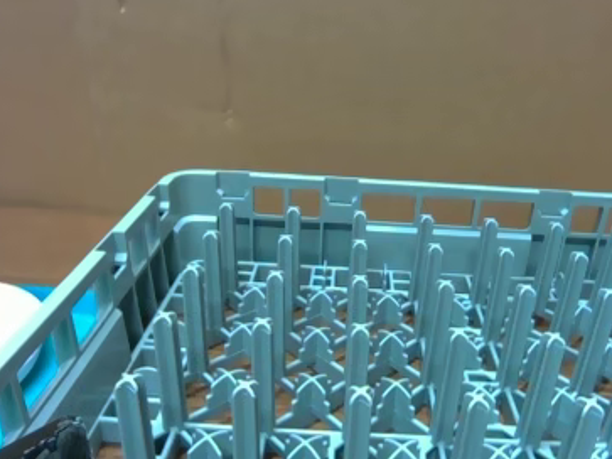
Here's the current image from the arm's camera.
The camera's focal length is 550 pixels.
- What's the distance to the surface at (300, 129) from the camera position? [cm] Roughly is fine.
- Approx. 58 cm
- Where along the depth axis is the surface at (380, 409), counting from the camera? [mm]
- Approx. 317 mm
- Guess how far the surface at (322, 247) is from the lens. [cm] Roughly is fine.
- Approx. 48 cm
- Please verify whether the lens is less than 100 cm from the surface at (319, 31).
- Yes
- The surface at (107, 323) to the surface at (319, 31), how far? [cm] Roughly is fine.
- Approx. 34 cm
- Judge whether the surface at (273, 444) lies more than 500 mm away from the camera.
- No
